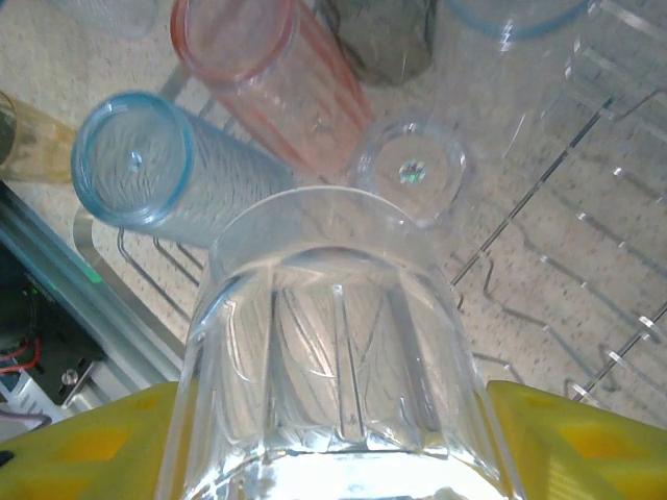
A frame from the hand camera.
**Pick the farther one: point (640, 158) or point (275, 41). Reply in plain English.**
Checking point (640, 158) against point (275, 41), the farther from the camera turns out to be point (640, 158).

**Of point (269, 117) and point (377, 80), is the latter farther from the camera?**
yes

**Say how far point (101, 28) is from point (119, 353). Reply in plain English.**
From point (101, 28) to point (119, 353) it is 31.4cm.

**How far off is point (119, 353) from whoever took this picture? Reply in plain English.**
The camera is separated from point (119, 353) by 38.3cm.

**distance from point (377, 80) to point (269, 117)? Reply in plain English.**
The distance from point (377, 80) to point (269, 117) is 11.8cm.

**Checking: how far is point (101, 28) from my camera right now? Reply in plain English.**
The camera depth at point (101, 28) is 39.1cm.

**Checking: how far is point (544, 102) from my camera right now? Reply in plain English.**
The camera's distance to point (544, 102) comes out to 29.8cm.

